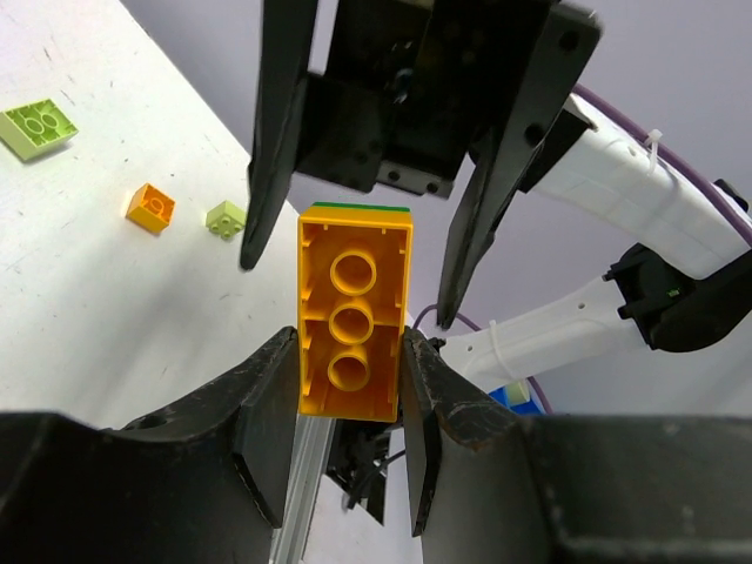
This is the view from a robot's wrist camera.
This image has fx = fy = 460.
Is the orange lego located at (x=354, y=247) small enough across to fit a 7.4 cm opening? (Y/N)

Y

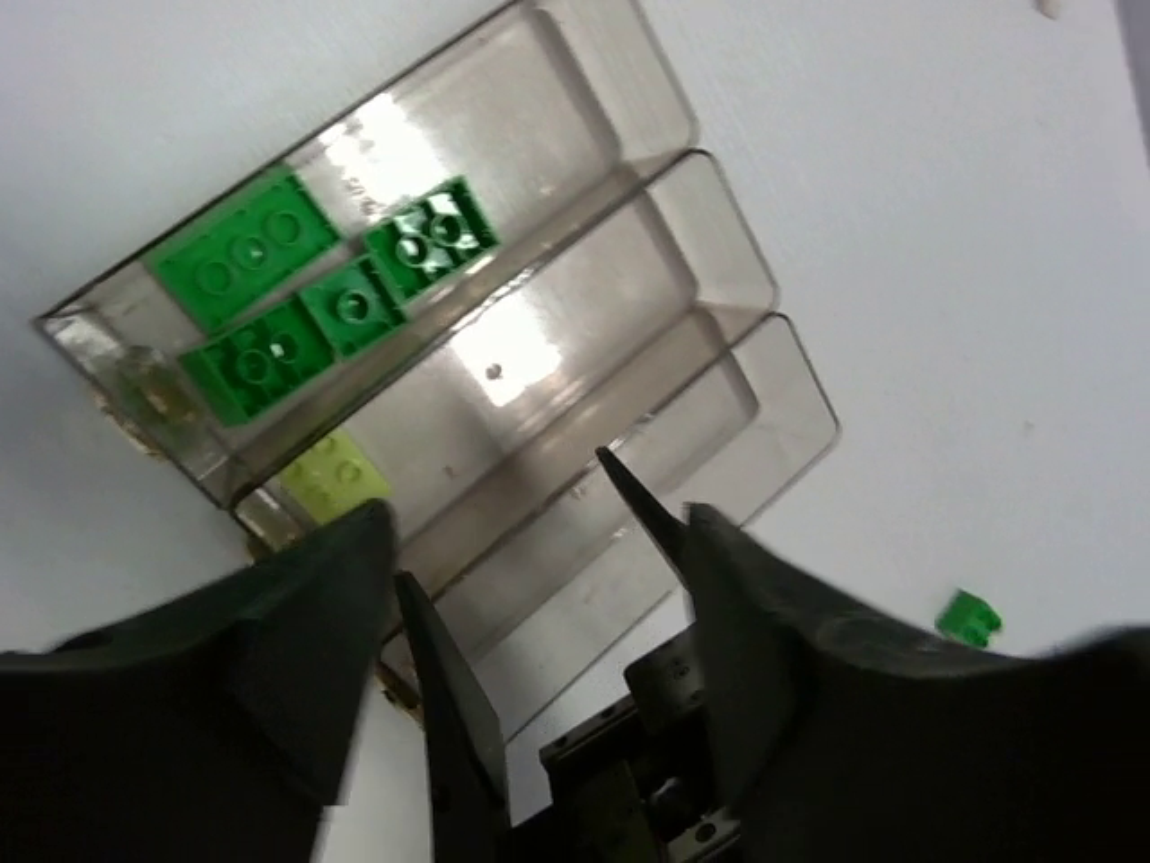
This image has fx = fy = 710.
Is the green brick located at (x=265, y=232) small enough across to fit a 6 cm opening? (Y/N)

Y

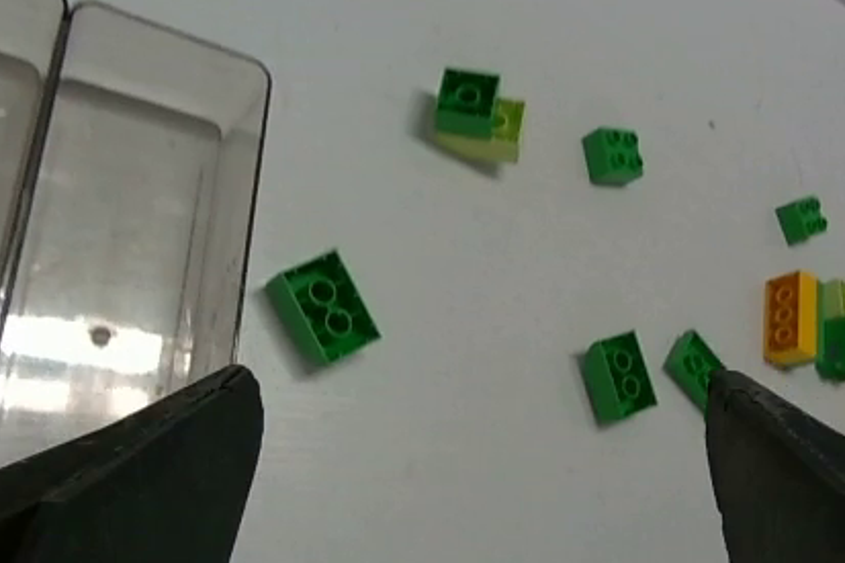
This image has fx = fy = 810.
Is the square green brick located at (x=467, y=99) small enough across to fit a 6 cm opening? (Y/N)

Y

